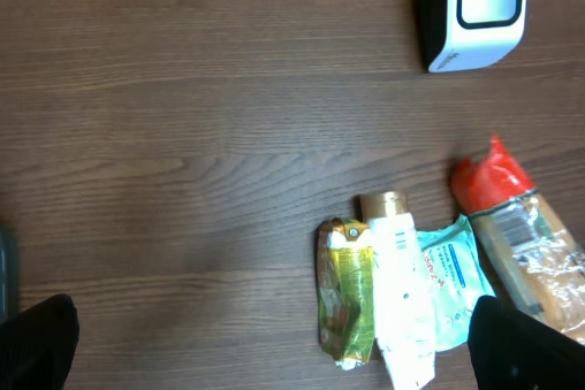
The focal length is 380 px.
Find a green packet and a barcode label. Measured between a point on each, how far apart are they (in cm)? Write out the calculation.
Green packet: pixel (343, 241), depth: about 36.1 cm
Barcode label: pixel (510, 218), depth: about 38.9 cm
Offset in the image plane: about 18.3 cm
Depth offset = 38.9 - 36.1 = 2.8 cm
Total distance = sqrt(offset in the image plane^2 + depth offset^2) = sqrt(18.3^2 + 2.8^2) = 18.5 cm
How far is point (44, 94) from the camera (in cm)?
39.8
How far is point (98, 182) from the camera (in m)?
0.395
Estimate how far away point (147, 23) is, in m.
0.417
